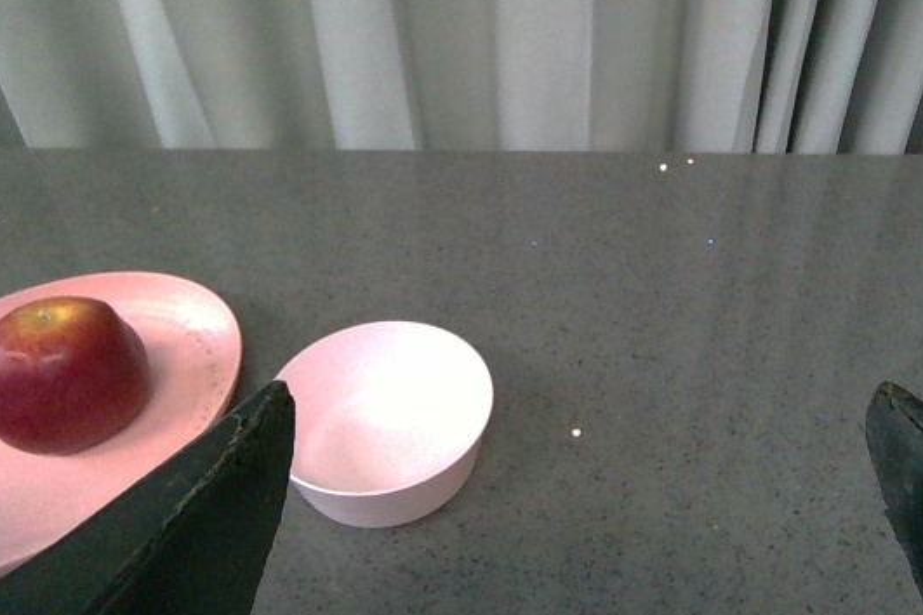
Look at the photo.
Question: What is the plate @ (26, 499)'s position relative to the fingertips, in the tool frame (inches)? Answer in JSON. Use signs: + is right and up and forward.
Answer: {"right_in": -10.7, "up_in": -9.0, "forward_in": 6.7}

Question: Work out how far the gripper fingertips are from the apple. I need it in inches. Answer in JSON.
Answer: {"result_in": 14.7}

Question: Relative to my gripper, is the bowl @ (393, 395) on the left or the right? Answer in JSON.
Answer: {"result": "left"}

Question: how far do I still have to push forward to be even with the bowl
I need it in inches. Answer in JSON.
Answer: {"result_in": 9.9}

